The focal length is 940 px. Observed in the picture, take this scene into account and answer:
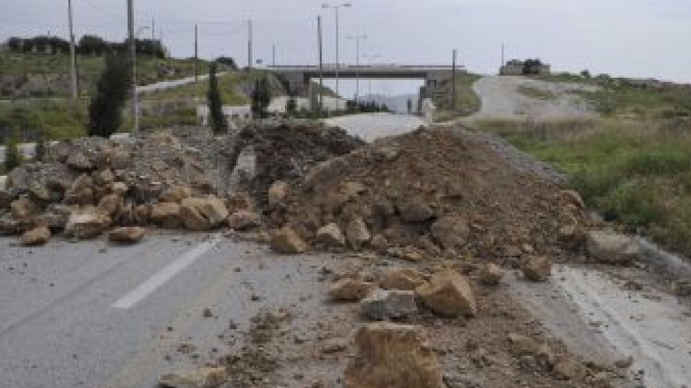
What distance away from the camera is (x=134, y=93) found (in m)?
33.7

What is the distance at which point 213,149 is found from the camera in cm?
1737

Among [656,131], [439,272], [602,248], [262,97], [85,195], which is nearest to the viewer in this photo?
[439,272]

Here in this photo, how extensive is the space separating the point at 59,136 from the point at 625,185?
34.4 m

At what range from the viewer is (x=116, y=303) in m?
8.15

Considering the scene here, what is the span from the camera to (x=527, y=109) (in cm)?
7753

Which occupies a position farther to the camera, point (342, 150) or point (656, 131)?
point (656, 131)

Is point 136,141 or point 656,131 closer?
point 136,141

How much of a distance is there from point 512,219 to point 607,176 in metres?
3.90

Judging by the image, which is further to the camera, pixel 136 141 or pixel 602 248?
pixel 136 141

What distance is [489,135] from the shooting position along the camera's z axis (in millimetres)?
17611

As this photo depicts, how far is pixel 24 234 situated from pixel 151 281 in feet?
10.4

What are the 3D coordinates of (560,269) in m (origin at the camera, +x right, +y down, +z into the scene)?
(2.39, 0.84, 10.44)

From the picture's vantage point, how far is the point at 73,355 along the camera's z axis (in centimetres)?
651

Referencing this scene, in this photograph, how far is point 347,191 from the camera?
12313mm

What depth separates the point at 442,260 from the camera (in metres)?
10.5

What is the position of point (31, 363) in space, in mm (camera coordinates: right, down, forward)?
(-2118, 1139, 6305)

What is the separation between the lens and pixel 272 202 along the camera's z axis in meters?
13.3

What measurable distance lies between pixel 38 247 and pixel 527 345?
6690 millimetres

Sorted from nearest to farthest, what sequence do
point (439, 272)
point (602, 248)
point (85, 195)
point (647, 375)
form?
point (647, 375) → point (439, 272) → point (602, 248) → point (85, 195)

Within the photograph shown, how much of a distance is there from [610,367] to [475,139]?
9.18 metres

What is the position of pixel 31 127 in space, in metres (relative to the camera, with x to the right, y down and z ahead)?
(-16.22, -3.41, 48.23)

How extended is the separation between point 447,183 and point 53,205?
213 inches
